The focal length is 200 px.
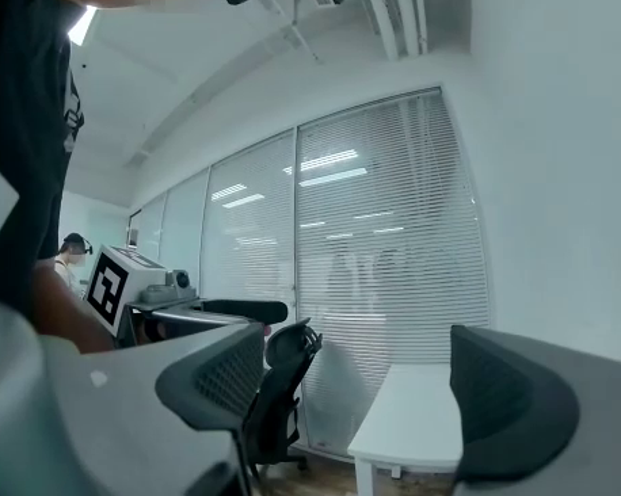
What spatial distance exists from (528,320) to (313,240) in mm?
1284

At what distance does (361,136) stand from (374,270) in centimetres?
89.2

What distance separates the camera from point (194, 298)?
22.1 cm

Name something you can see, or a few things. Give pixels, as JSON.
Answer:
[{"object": "office chair", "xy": [273, 400]}]

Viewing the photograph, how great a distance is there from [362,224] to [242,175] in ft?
4.02

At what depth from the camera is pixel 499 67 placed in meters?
0.55

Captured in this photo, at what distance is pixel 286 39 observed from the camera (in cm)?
159.7

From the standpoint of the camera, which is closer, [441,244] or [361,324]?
[441,244]

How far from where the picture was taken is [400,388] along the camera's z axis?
0.72 meters

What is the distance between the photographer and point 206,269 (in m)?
1.88

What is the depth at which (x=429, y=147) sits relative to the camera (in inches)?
38.83

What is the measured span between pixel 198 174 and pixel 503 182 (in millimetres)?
2795

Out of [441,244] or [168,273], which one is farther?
[441,244]

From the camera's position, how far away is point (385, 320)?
1.04m

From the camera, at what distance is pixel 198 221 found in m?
2.06

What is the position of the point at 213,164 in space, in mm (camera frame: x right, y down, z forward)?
(-1066, -862, 2052)

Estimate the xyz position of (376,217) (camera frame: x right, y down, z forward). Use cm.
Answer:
(37.6, -17.4, 112.5)

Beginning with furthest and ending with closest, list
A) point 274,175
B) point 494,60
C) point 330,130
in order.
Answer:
point 274,175
point 330,130
point 494,60
